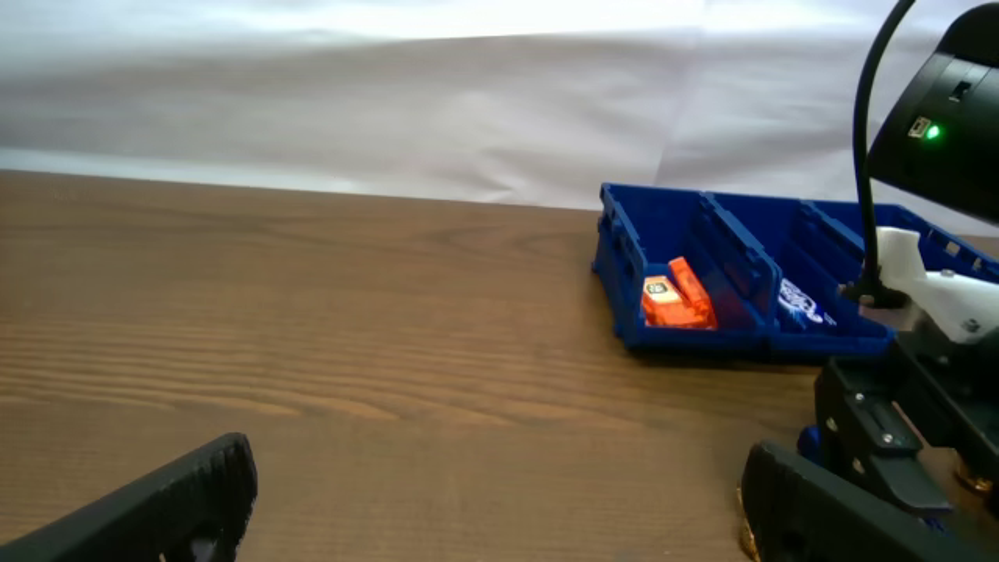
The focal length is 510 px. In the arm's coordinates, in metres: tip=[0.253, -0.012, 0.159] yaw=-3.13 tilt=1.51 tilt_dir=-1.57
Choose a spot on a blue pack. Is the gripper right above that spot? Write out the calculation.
Blue pack: at (803, 319)
Spot straight below the gripper: below the picture
Gap right in the picture ~ 0.253 m
Gap up in the picture ~ 0.291 m
Picture right, in the arm's axes = (cos(yaw), sin(yaw)) = (cos(-3.13), sin(-3.13)) = (-1.000, -0.012)
Picture up, in the arm's axes = (-sin(yaw), cos(yaw)) = (0.012, -1.000)
Move = gap right * picture right + gap up * picture up = 0.253 * (-1.000, -0.012) + 0.291 * (0.012, -1.000) = (-0.250, -0.294) m
New position = tip + move = (0.253, -0.012) + (-0.250, -0.294) = (0.003, -0.306) m
Distance to move = sqrt((-0.250)**2 + (-0.294)**2) = 0.386 m
Lined up (within 0.02 m)? 0.386 >= 0.02, so no
